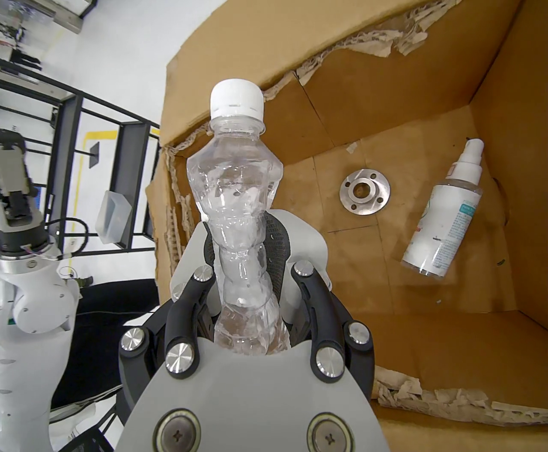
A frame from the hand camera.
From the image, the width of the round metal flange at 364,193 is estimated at 6cm.
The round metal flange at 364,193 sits 24cm from the camera.
